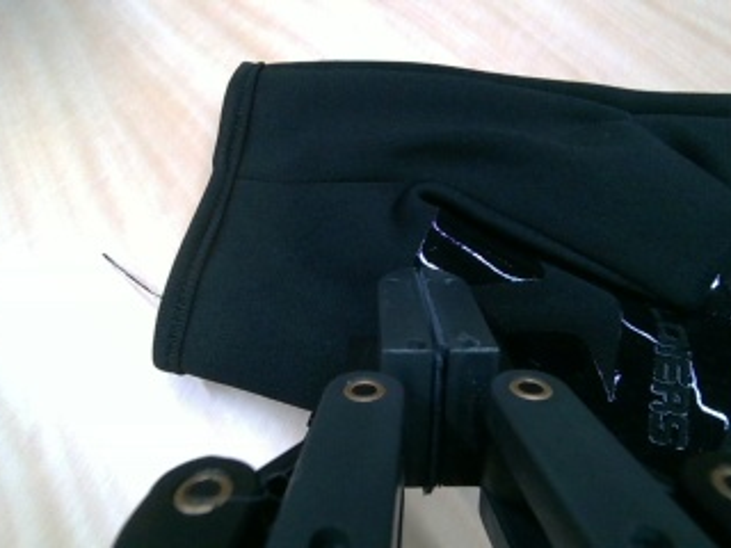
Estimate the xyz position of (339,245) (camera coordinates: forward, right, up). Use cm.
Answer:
(11.1, -0.6, 0.6)

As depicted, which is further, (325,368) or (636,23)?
(636,23)

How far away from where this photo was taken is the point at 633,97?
0.433ft

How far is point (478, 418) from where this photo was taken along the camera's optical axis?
0.074m

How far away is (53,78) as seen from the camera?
0.155 m

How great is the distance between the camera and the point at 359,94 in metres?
0.132

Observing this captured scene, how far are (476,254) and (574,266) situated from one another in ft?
0.069

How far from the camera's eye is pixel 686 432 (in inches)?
3.53

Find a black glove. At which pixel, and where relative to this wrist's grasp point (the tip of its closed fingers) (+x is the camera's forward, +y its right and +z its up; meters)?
[531,215], offset (0.000, 0.027, 0.022)

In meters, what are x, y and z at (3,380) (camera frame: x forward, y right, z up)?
(0.116, -0.084, -0.025)

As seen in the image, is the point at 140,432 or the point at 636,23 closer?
the point at 140,432

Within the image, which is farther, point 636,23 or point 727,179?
point 636,23

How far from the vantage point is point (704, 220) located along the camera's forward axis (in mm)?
108

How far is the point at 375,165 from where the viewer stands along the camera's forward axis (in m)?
0.122

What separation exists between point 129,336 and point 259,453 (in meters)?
0.044

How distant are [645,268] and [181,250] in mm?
103

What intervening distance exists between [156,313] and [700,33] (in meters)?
0.178

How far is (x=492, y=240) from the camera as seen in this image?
0.112m
